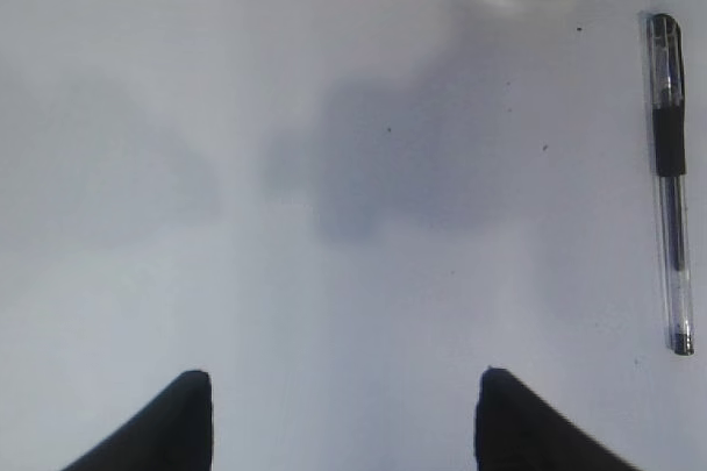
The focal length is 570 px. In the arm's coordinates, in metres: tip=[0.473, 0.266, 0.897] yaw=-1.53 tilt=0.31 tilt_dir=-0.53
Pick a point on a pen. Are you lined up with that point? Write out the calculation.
Pen: pixel (664, 34)
Where the gripper would land: (293, 302)
Error right in the image ≈ 0.159 m
Error up in the image ≈ 0.115 m
Image right, in the arm's axes = (cos(yaw), sin(yaw)) = (cos(-1.53), sin(-1.53)) = (0.041, -0.999)
Image up, in the arm's axes = (-sin(yaw), cos(yaw)) = (0.999, 0.041)
Move = error right × image right + error up × image up = 0.159 × (0.041, -0.999) + 0.115 × (0.999, 0.041) = (0.121, -0.154) m
Goal = tip + move = (0.473, 0.266) + (0.121, -0.154) = (0.594, 0.112) m
Length of the move = √(0.121² + (-0.154)²) = 0.196 m
Lined up (within 0.02 m)? 0.196 ≥ 0.02, so no
